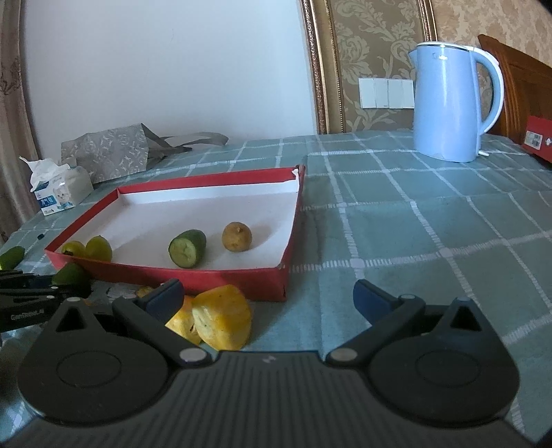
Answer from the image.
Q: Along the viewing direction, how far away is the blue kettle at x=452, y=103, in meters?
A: approx. 0.351 meters
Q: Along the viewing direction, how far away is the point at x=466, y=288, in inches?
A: approx. 6.2 inches
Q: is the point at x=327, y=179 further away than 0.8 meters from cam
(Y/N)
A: N
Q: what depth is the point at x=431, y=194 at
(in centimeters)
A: approx. 29.5 centimeters
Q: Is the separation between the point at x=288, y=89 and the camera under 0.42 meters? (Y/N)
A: N
